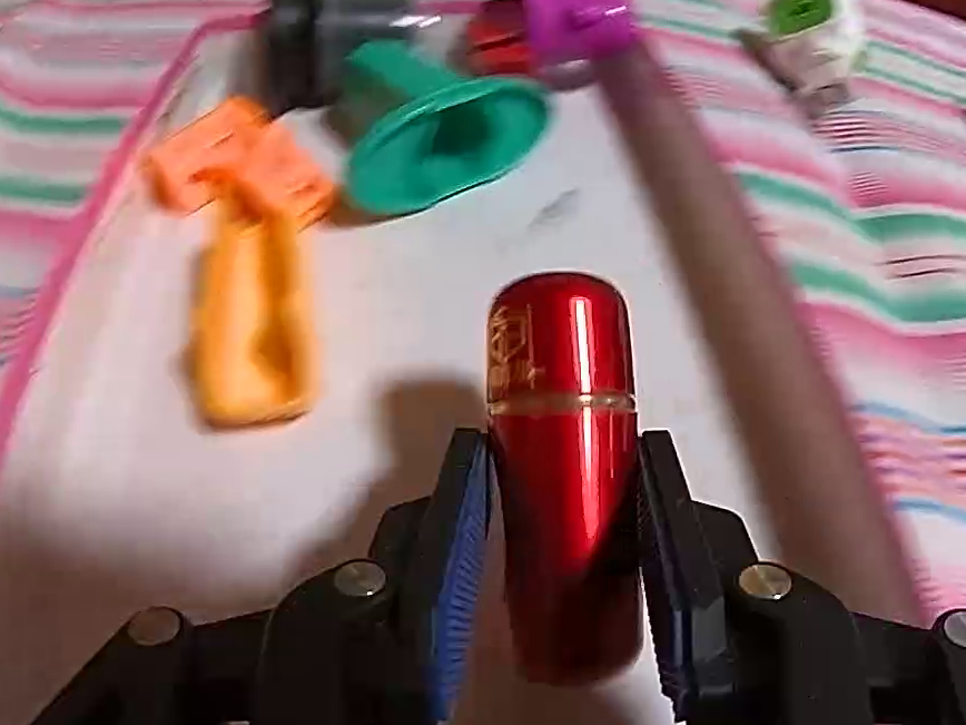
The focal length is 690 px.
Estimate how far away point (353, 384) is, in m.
0.16
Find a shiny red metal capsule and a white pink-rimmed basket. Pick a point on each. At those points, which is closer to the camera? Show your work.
Shiny red metal capsule: at (563, 470), depth ≈ 10.3 cm
White pink-rimmed basket: at (118, 529), depth ≈ 12.4 cm
Compare the depths: 10.3 < 12.4
Closer to the camera: shiny red metal capsule
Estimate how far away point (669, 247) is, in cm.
21.0
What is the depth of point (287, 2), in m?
0.22
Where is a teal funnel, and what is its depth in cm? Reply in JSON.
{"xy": [442, 135], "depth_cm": 20.7}
